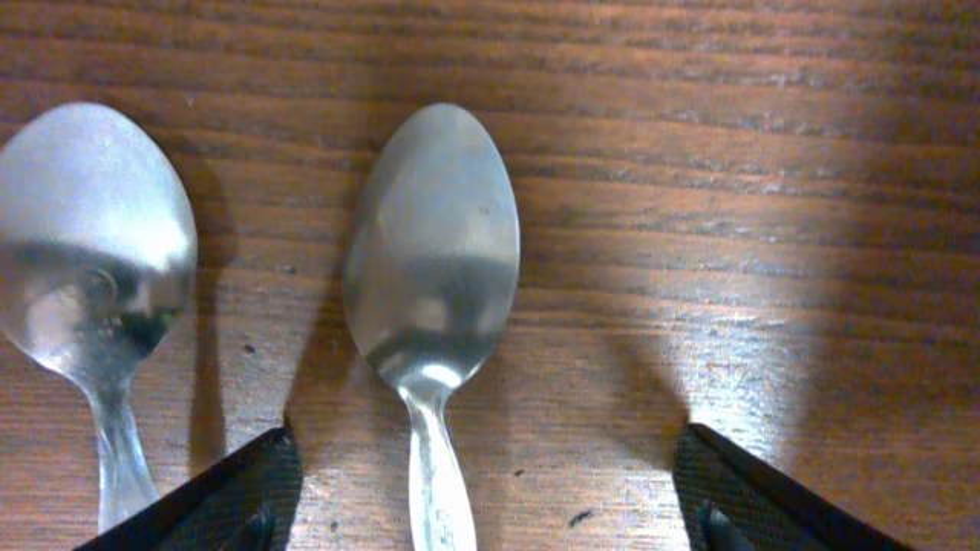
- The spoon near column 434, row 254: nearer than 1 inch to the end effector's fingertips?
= No
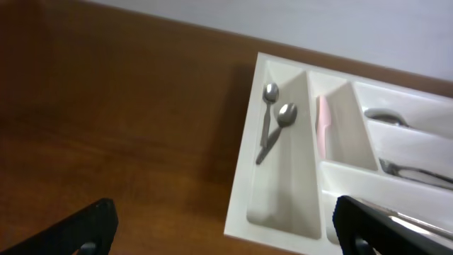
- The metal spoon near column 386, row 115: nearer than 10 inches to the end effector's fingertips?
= No
